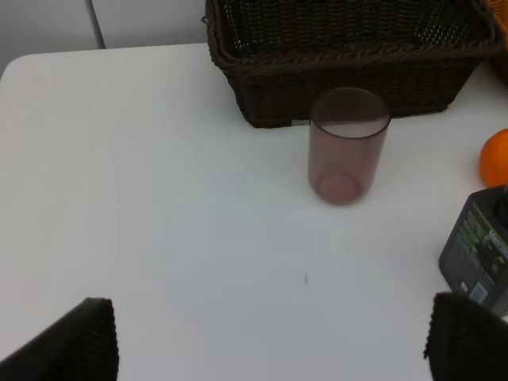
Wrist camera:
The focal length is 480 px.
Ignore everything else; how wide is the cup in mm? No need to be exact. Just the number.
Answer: 64
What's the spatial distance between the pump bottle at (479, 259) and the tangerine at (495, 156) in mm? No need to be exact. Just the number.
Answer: 151
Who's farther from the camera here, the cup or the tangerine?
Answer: tangerine
